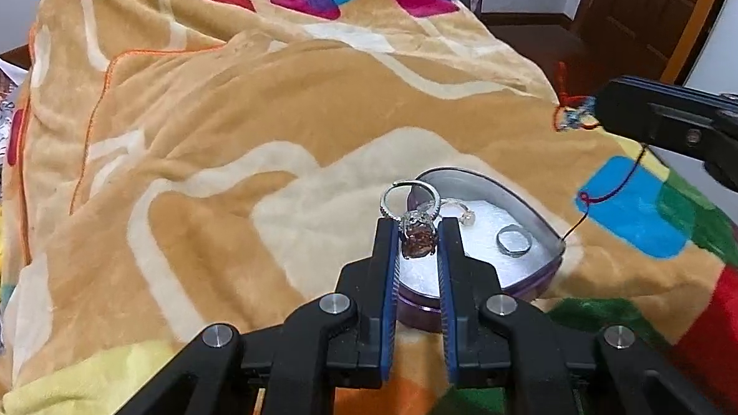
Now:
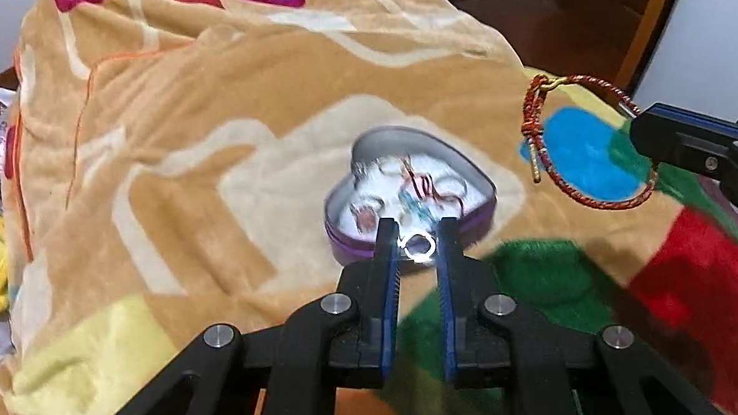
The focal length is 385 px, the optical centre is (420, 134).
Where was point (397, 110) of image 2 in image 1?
[451, 147]
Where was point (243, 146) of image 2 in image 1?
[283, 172]
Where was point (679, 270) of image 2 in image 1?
[720, 329]
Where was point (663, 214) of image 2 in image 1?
[708, 273]
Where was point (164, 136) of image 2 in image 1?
[191, 150]
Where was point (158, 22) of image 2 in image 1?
[186, 19]
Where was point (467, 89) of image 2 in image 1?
[521, 130]
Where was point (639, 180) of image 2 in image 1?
[686, 236]
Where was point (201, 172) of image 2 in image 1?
[233, 197]
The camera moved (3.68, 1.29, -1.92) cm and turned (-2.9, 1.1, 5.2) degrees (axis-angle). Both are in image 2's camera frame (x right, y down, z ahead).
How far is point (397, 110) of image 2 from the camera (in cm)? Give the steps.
Match in image 1: (451, 147)
Lens distortion: small
With the camera's turn undone = (451, 147) rotated by (2.9, -1.1, -5.2) degrees = (444, 125)
Disparity in x = 444 - 397 = 47 px
Pixels from centre = 444 - 420 = 24 px
Depth = (focal length * move right - pixels from centre * move ahead) / disparity = (385 * 3.68 - 24 * (-1.92)) / 47 = (1416.8 - (-46.08)) / 47 = 1462.88 / 47 = 31.1 cm
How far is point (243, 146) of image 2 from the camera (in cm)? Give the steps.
Match in image 1: (283, 172)
Lens distortion: too large to triangulate
Depth by eye ~ 26.8 cm
